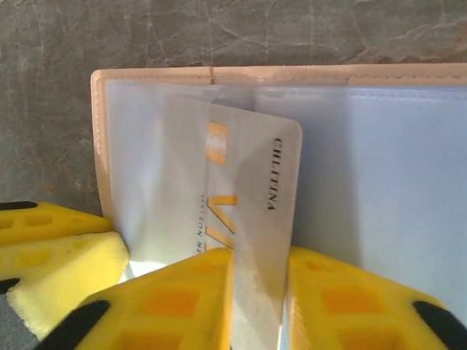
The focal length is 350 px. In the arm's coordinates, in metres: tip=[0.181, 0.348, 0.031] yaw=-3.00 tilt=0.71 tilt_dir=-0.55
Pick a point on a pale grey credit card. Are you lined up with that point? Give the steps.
Pale grey credit card: pixel (255, 180)
Where the gripper would land if it went straight down: (260, 264)
Error right in the picture ≈ 0.000 m
Error up in the picture ≈ 0.023 m
Picture right, in the arm's axes = (cos(yaw), sin(yaw)) = (cos(-3.00), sin(-3.00)) = (-0.990, -0.141)
Picture up, in the arm's axes = (-sin(yaw), cos(yaw)) = (0.141, -0.990)
Move = error right × picture right + error up × picture up = 0.000 × (-0.990, -0.141) + 0.023 × (0.141, -0.990) = (0.003, -0.023) m
Target = tip + move = (0.181, 0.348) + (0.003, -0.023) = (0.184, 0.325) m
Length of the move = √(0.003² + (-0.023)²) = 0.023 m
Lined up (within 0.02 m)? 0.023 ≥ 0.02, so no
